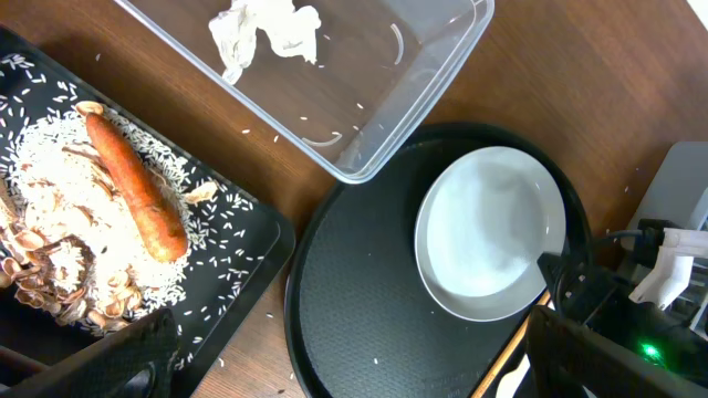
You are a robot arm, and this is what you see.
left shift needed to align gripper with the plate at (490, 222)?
nope
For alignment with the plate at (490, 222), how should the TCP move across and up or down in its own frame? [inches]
Move the gripper 5.9 in right and 4.9 in down.
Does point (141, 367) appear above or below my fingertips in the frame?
Point (141, 367) appears below the fingertips in the frame.
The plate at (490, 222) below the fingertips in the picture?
Nope.
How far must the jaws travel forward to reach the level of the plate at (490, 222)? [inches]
The plate at (490, 222) is 10.8 in ahead.
